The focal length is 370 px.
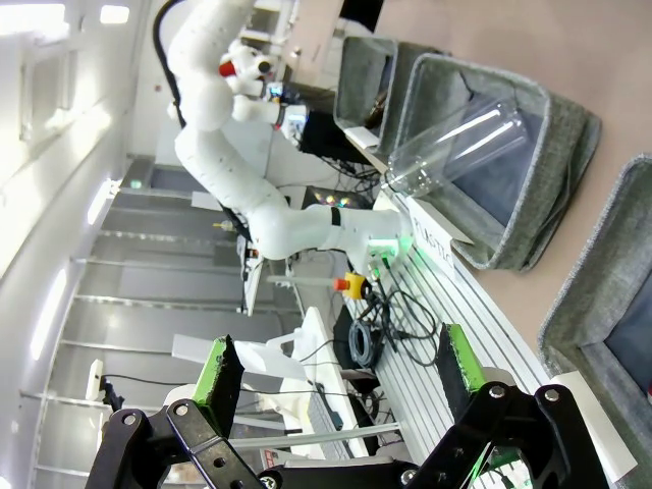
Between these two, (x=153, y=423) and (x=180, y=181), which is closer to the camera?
(x=153, y=423)

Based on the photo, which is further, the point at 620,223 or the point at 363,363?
the point at 363,363

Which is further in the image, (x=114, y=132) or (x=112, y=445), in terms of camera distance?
(x=114, y=132)

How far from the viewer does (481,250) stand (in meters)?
0.465

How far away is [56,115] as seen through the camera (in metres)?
2.366

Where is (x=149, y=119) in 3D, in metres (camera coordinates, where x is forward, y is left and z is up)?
(4.916, 2.656, 1.996)

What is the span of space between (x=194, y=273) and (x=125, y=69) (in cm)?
288.3

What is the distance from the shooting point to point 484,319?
2.231 ft

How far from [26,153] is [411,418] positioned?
2850mm

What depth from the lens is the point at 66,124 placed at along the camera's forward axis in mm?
2614

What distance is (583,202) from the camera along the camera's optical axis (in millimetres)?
357

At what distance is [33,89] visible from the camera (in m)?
1.853

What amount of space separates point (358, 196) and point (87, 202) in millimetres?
3032

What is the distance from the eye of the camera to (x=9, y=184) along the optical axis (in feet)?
5.876

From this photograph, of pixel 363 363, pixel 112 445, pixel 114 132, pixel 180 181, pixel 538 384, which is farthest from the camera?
pixel 180 181

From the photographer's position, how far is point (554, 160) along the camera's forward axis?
1.078 ft

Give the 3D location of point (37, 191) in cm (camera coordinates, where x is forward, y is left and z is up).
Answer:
(224.1, 224.2, 47.7)

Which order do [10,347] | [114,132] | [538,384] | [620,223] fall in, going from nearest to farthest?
[620,223]
[538,384]
[10,347]
[114,132]

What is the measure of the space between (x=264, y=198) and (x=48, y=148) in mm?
2673

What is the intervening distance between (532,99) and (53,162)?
3.369 meters

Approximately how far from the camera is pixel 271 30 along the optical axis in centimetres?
459.7

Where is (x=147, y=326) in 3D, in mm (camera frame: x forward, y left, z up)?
(3333, 1763, -731)

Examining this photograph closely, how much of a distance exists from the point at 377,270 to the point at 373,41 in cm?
57.5
